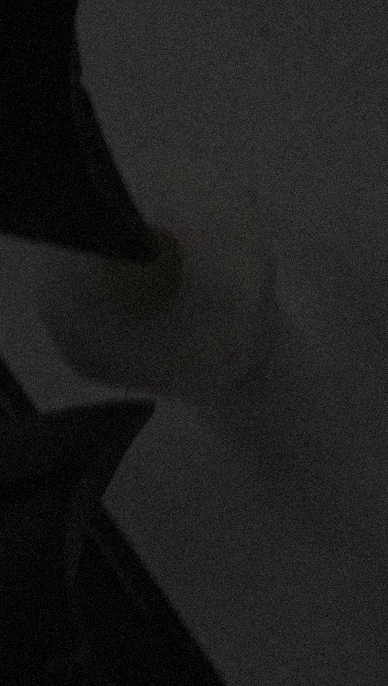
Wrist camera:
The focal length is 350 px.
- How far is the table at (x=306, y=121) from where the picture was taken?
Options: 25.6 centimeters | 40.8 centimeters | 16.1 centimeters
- 25.6 centimeters
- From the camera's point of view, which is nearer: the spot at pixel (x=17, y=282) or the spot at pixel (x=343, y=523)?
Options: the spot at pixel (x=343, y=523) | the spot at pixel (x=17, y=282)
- the spot at pixel (x=343, y=523)
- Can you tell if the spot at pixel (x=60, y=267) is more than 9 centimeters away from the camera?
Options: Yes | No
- Yes
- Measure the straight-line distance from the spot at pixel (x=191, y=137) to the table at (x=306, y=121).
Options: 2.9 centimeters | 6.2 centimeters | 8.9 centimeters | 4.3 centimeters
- 8.9 centimeters
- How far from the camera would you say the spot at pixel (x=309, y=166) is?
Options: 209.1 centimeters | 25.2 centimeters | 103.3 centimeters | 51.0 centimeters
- 25.2 centimeters
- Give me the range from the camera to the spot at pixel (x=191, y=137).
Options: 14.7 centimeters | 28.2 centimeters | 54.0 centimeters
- 28.2 centimeters
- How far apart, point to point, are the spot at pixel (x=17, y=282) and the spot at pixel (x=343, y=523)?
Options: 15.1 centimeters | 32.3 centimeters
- 32.3 centimeters
